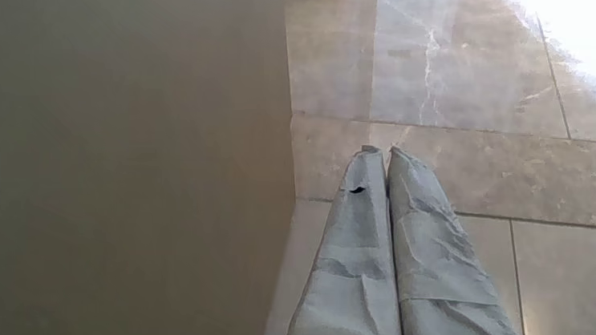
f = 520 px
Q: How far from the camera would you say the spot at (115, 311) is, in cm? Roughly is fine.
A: 34 cm
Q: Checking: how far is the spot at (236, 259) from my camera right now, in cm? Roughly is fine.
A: 62 cm
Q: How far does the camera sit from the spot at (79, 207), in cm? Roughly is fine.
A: 29 cm
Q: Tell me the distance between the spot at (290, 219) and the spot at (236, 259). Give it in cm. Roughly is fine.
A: 35 cm
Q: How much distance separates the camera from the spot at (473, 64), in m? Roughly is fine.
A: 1.32 m
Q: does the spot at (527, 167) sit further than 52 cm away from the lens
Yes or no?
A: Yes
